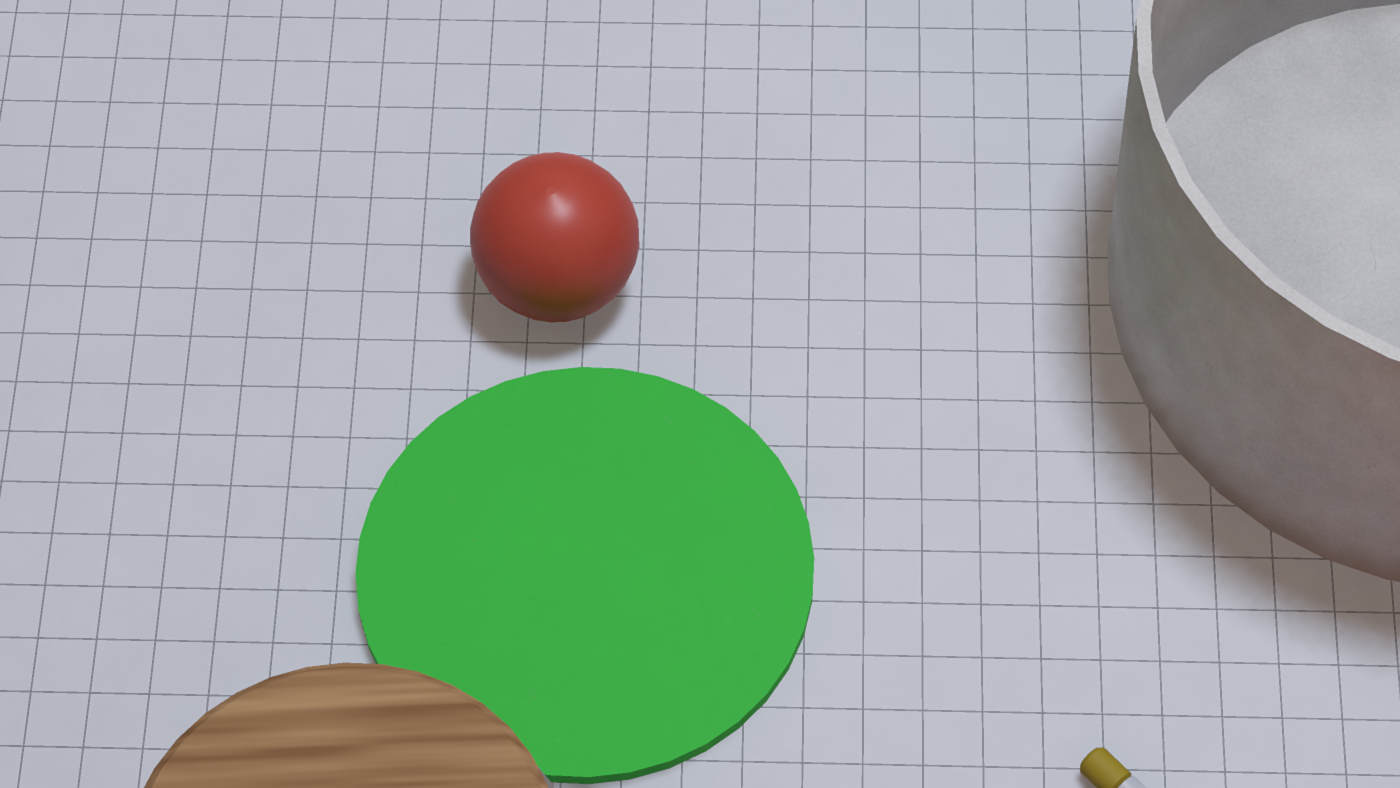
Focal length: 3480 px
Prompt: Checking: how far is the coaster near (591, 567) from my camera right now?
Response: Relative to the camera, the coaster near (591, 567) sits at a depth of 0.791 m.

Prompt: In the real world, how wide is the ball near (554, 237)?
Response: The ball near (554, 237) is roughly 0.039 m across.

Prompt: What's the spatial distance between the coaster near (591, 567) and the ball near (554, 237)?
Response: The distance of the coaster near (591, 567) from the ball near (554, 237) is about 0.076 m.

